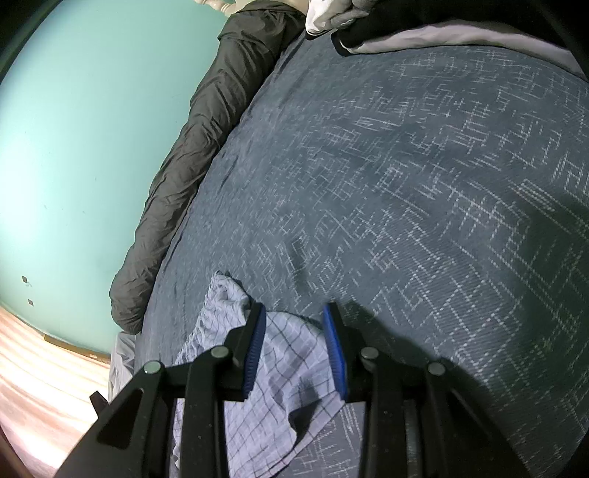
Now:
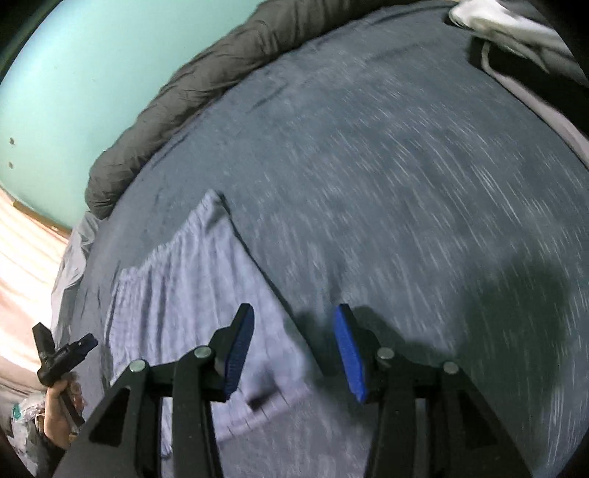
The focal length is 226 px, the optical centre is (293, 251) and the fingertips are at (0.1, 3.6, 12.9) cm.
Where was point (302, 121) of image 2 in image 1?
[253, 176]
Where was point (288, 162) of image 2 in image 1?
[250, 206]
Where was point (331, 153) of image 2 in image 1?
[273, 183]
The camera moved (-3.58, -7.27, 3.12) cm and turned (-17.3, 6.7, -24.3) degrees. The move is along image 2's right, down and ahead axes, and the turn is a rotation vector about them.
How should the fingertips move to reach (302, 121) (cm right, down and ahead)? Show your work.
Match in image 1: (253, 176)
Lens distortion: too large to triangulate
Depth by eye ≈ 24.7 cm
Right of the camera ≈ 1.1 cm
Down from the camera ≈ -16.1 cm
Offset = (right, down, depth) − fingertips = (1.1, -16.1, 24.7) − (0.1, 3.6, 12.9) = (1.0, -19.7, 11.8) cm
Between the fingers? no
